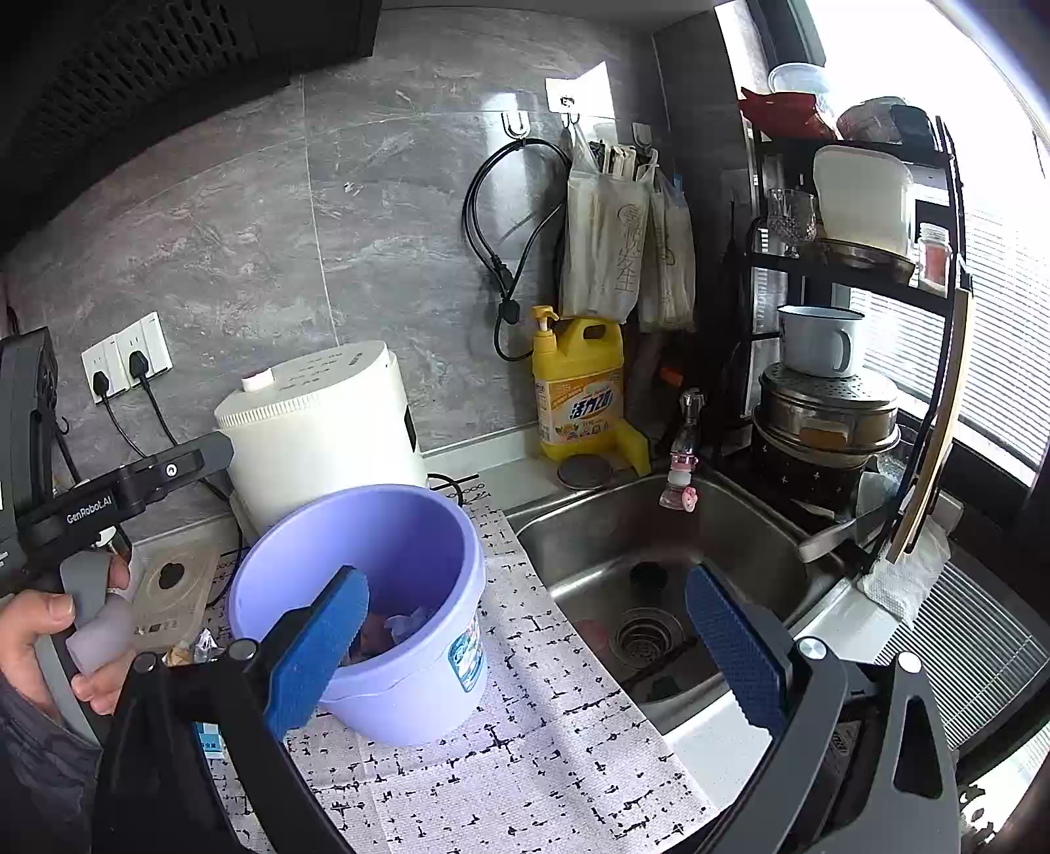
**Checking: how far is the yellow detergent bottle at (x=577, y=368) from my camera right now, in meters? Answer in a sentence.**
The estimated depth of the yellow detergent bottle at (x=577, y=368) from the camera is 0.568 m.

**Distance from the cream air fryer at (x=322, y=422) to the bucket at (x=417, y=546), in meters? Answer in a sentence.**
Taking depth into account, the bucket at (x=417, y=546) and the cream air fryer at (x=322, y=422) are 0.136 m apart.

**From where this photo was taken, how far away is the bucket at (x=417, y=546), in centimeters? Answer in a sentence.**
The z-distance from the camera to the bucket at (x=417, y=546) is 34.0 cm.

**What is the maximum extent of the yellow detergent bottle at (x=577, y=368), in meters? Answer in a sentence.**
At full length, the yellow detergent bottle at (x=577, y=368) measures close to 0.207 m.

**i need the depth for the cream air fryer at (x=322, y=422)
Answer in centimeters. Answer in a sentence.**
The camera is separated from the cream air fryer at (x=322, y=422) by 31.2 cm.

